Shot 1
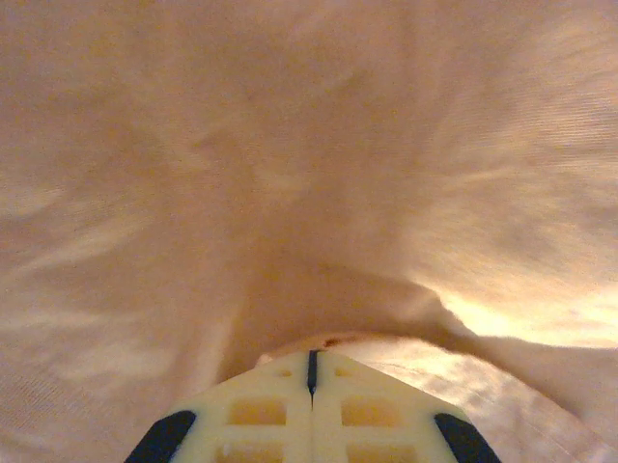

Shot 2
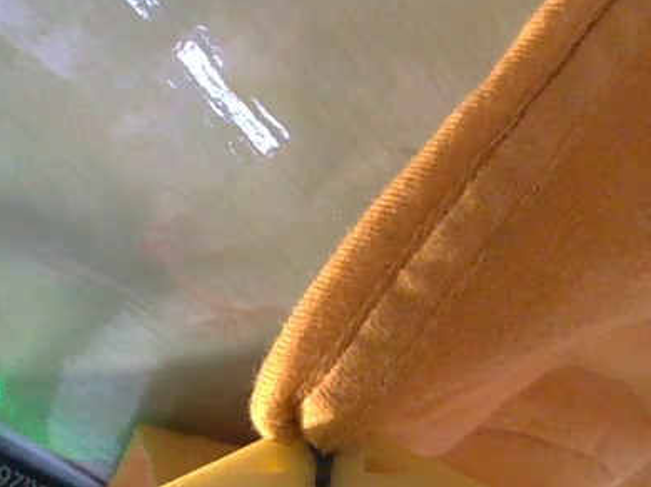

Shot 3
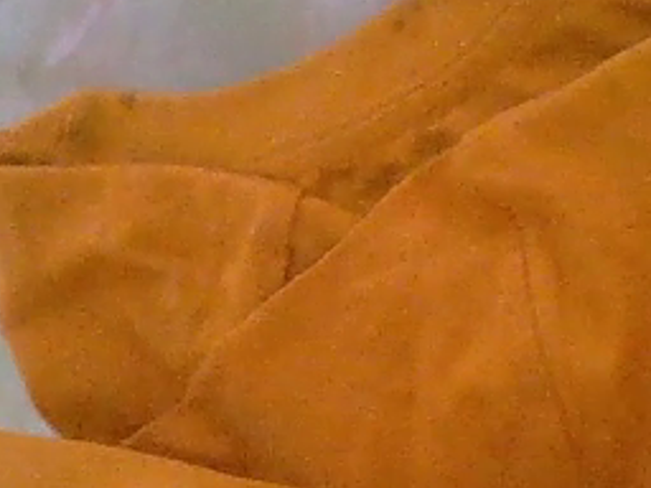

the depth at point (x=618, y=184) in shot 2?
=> 10.3 cm
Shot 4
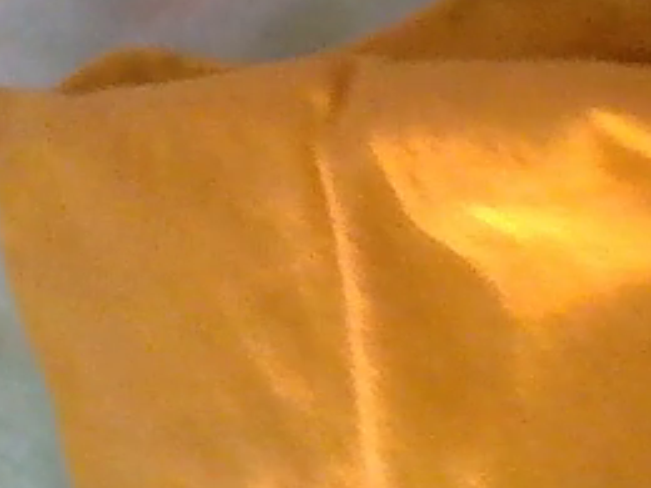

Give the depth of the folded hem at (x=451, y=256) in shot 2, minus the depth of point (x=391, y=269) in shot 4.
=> -8.3 cm
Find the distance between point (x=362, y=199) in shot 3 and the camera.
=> 21.8 cm
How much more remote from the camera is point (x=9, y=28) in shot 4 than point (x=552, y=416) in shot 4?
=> 14.4 cm
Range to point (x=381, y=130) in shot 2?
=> 11.0 cm
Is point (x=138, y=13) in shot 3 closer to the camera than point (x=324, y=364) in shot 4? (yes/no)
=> no
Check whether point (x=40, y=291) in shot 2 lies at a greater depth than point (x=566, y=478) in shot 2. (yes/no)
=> no
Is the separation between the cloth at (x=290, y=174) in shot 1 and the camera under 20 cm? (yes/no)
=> yes
